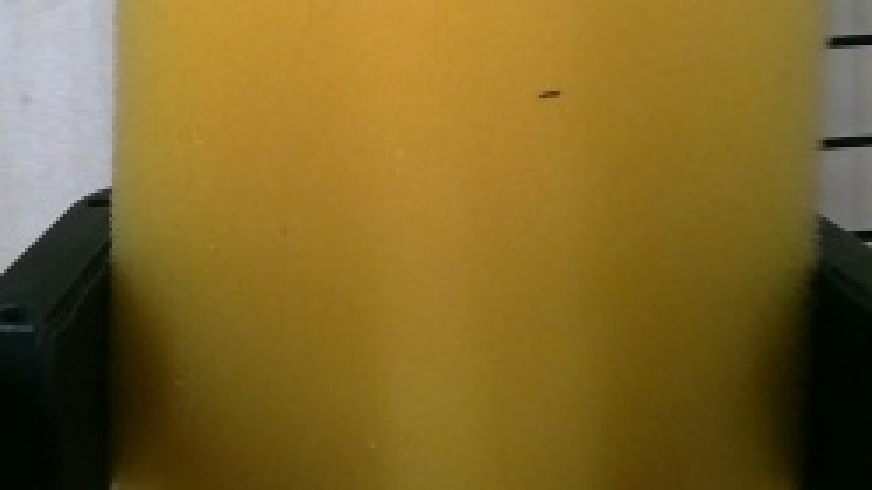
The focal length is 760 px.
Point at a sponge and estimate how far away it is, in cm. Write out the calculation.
Location: (474, 208)
Edges: (113, 196), (813, 210)
Span in the image = √((813 − 113)² + (210 − 196)²) = 700 px
True span ≈ 6.6 cm
Distance from the camera = focal length × true span / span in the image = 760 × 6.6 / 700 = 7.2 cm
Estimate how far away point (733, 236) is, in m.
0.068
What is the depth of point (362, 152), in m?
0.065
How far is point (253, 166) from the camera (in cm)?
6.6
